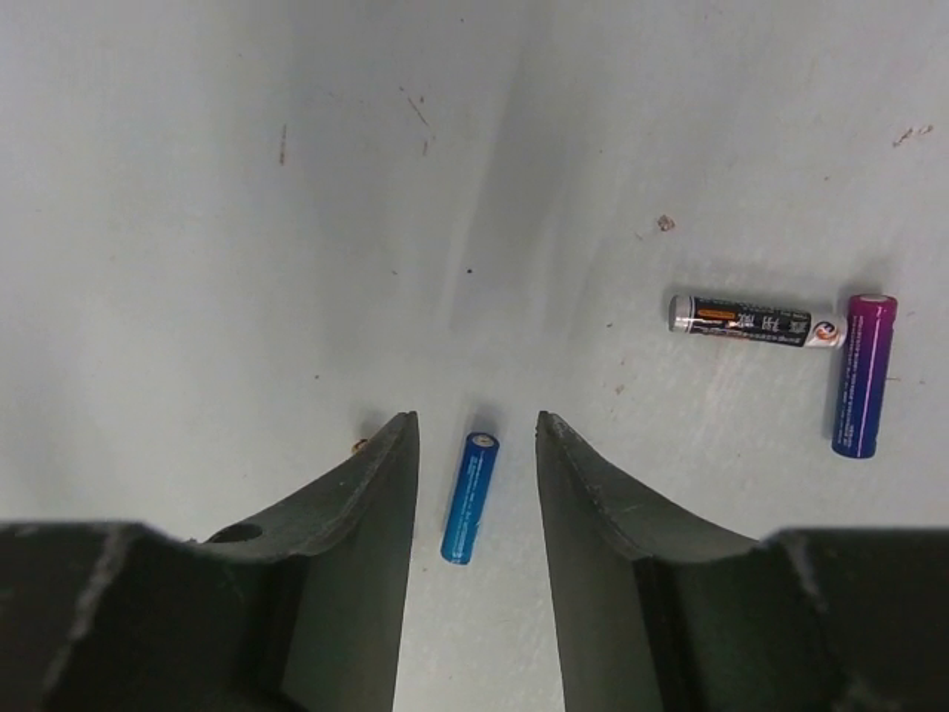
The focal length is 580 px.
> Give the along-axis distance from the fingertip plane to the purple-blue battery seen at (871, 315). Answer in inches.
0.6 in.
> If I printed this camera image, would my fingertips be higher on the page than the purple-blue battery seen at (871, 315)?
No.
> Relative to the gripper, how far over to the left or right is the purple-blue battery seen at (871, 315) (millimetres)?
97 mm right.
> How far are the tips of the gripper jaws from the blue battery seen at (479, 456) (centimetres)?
2.3 cm.
